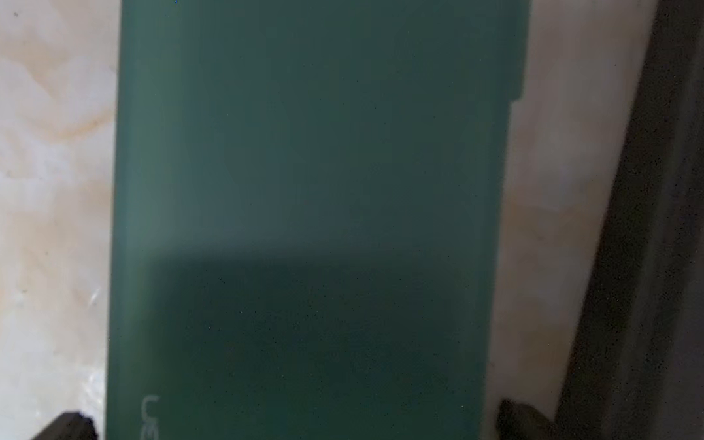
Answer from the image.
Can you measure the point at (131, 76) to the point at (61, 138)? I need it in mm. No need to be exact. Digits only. 36
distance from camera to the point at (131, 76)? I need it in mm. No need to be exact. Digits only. 80
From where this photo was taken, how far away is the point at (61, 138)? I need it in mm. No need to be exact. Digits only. 99
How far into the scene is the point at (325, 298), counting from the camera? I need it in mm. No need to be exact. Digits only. 79
